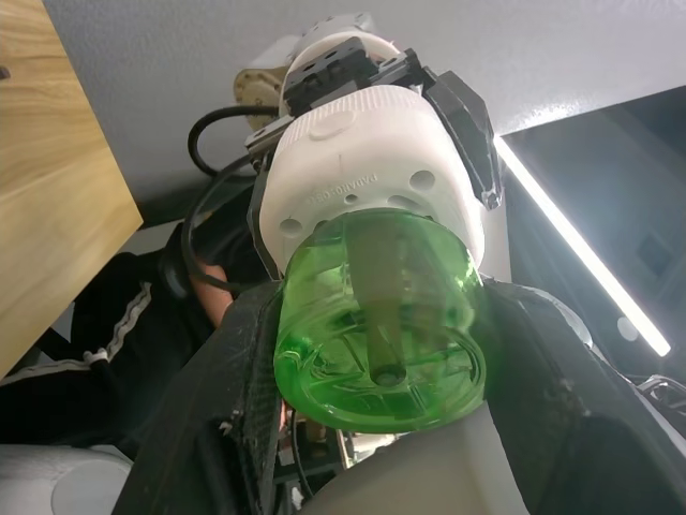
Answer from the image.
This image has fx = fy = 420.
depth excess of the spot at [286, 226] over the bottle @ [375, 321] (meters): 0.034
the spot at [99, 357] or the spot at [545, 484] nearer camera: spot at [545, 484]
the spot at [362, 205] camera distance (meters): 0.097
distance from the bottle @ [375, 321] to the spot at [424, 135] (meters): 0.045
